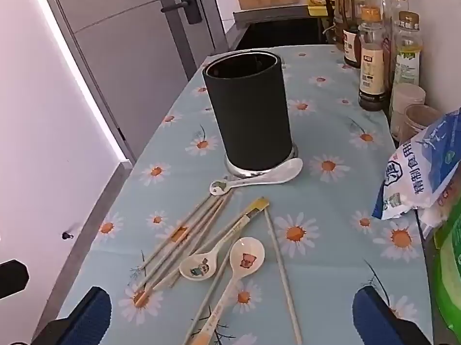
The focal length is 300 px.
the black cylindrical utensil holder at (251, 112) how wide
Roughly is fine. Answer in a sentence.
The true width of the black cylindrical utensil holder at (251, 112) is 10 centimetres.

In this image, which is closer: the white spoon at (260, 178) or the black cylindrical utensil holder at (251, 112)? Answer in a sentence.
In this photo, of the white spoon at (260, 178) and the black cylindrical utensil holder at (251, 112), the one closer to the camera is the black cylindrical utensil holder.

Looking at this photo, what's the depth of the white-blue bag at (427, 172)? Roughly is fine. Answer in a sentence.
The white-blue bag at (427, 172) lies at roughly 30 centimetres from the camera.

